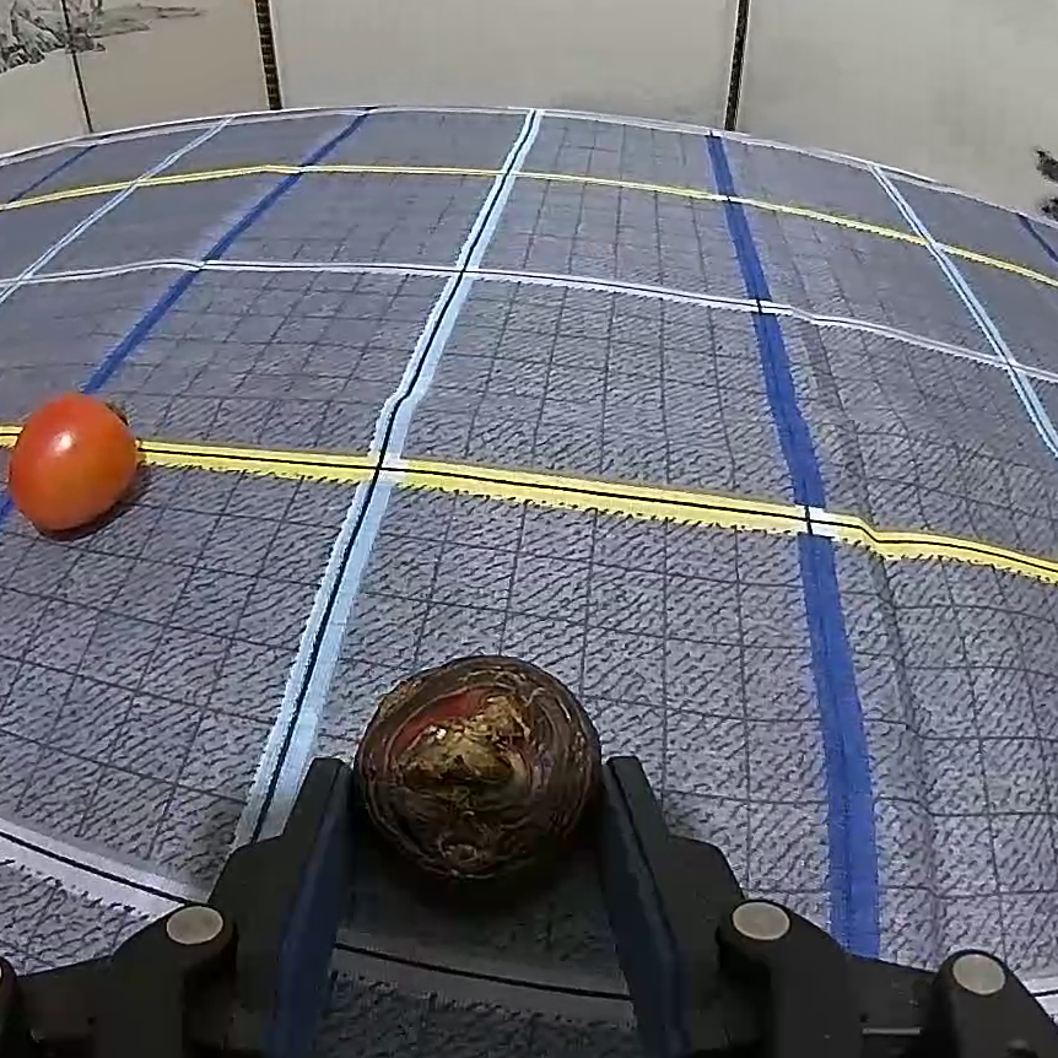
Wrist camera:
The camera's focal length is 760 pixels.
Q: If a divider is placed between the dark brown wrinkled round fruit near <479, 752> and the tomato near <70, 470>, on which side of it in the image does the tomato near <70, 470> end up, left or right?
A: left
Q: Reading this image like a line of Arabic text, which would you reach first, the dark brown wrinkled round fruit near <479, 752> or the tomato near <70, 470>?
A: the dark brown wrinkled round fruit
